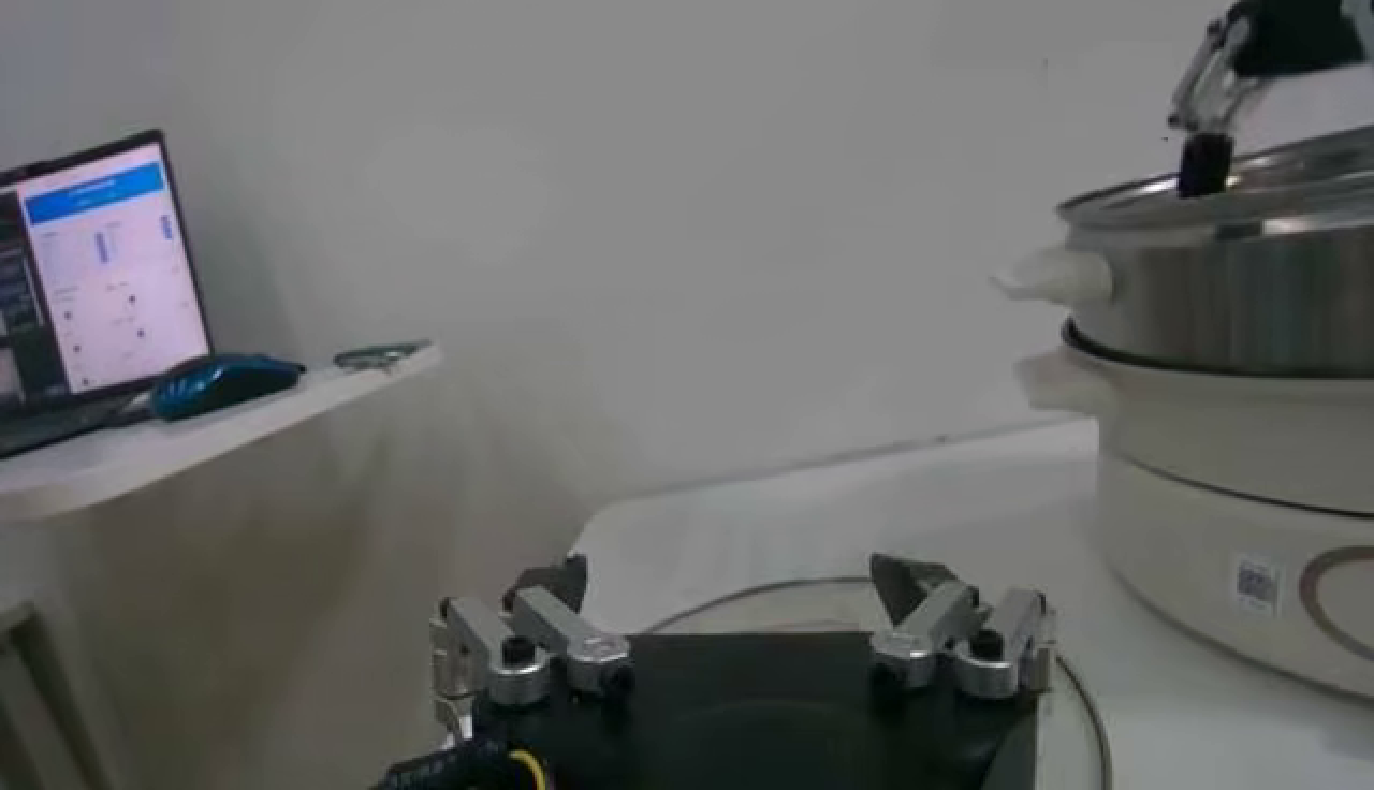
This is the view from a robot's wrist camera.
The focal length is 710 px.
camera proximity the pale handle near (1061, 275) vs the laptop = The pale handle.
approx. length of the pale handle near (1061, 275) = 2.4 inches.
